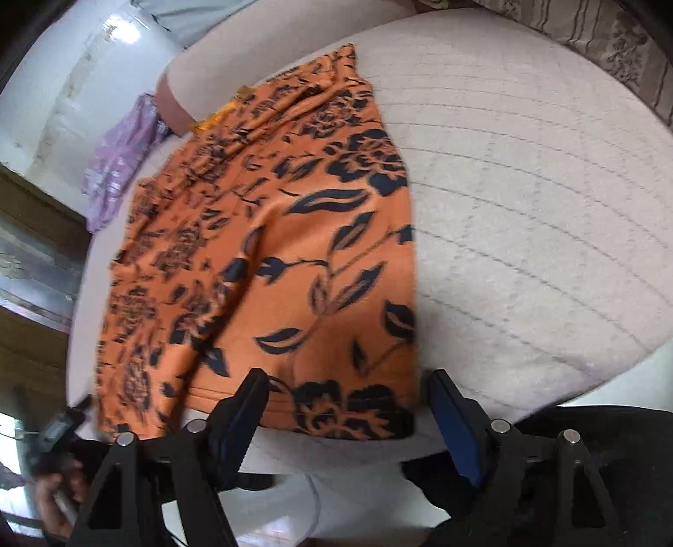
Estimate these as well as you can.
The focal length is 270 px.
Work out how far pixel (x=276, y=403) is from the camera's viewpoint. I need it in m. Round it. 0.12 m
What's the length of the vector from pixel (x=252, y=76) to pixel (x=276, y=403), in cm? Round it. 67 cm
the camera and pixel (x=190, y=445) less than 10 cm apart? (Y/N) Y
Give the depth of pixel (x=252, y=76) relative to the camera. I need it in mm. 486 mm
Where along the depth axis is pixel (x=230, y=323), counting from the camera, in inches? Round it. 6 in
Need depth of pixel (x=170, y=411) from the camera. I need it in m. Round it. 0.14 m
